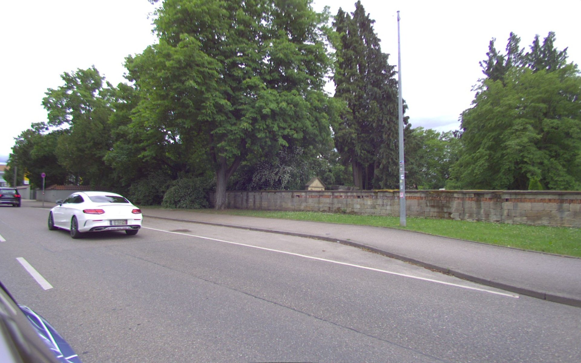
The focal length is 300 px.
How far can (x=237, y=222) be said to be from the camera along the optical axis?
14737 mm

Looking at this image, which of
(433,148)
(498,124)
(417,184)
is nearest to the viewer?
(417,184)

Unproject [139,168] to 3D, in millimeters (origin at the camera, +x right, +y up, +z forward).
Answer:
(-12848, 988, 26457)

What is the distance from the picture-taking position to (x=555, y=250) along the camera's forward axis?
718 cm

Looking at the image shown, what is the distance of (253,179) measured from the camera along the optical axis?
2299cm

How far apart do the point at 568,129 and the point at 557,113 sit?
5.58 feet

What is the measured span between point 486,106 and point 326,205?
2199 cm

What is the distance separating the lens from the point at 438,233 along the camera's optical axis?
9938mm

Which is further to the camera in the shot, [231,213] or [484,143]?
[484,143]

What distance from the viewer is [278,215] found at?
1662cm

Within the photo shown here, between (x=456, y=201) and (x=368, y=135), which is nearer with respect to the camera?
(x=456, y=201)

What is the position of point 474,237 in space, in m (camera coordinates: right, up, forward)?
(5.85, -1.70, 9.35)

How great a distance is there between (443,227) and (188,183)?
61.0 ft

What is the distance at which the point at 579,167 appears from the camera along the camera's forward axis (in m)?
28.1

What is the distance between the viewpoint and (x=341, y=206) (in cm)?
1671

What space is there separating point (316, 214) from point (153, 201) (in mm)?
18180

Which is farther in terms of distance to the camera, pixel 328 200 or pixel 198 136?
pixel 198 136

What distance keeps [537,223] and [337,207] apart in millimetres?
8592

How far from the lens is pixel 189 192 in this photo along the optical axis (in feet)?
76.1

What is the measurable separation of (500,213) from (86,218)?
14.7m

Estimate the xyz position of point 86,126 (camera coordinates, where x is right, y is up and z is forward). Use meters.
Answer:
(-18.73, 4.92, 28.37)

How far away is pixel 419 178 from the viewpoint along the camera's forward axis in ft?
89.2

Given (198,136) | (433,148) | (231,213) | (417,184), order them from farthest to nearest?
(433,148) → (417,184) → (198,136) → (231,213)
